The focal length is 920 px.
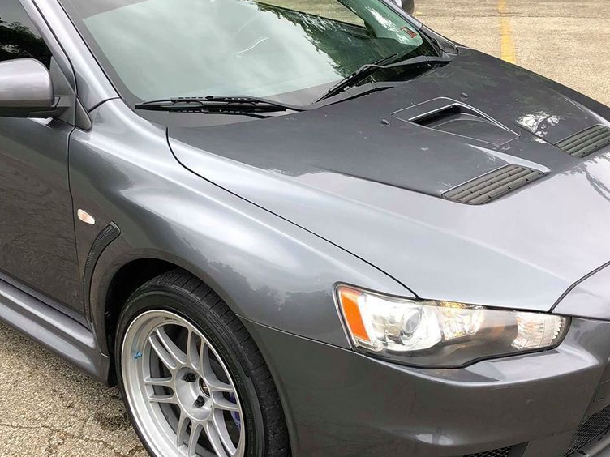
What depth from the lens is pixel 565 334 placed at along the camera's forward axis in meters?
2.41

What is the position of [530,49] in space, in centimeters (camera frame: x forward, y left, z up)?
(798, -192, 154)

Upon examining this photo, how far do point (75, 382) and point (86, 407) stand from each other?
0.18 metres

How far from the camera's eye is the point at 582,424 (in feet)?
8.50

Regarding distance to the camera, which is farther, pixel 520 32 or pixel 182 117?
pixel 520 32

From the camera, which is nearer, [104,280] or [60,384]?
[104,280]

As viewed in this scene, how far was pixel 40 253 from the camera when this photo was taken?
3.23 m

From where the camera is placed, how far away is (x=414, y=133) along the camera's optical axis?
2.97m

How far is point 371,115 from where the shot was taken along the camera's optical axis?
10.1 ft

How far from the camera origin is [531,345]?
239 cm

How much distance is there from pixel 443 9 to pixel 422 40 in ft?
19.5

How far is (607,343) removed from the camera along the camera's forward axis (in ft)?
8.03

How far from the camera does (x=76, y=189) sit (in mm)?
2977

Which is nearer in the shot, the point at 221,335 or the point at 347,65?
the point at 221,335

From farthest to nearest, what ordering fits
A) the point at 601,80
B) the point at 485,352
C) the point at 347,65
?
1. the point at 601,80
2. the point at 347,65
3. the point at 485,352

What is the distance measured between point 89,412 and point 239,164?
48.6 inches

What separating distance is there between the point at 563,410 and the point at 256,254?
899 millimetres

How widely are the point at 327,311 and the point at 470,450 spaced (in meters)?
0.51

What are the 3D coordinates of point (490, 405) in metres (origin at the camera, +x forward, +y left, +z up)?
(2.37, -0.47, -0.45)

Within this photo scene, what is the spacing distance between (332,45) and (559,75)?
417 cm

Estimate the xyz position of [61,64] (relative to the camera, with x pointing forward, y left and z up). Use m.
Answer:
(3.04, 0.82, 0.55)

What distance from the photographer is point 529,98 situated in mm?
3433

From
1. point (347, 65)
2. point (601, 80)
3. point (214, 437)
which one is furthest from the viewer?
point (601, 80)
